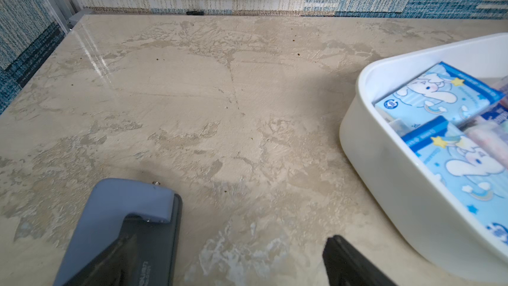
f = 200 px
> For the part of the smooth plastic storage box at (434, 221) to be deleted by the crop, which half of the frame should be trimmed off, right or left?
right
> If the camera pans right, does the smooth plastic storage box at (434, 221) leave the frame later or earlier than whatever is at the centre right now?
later
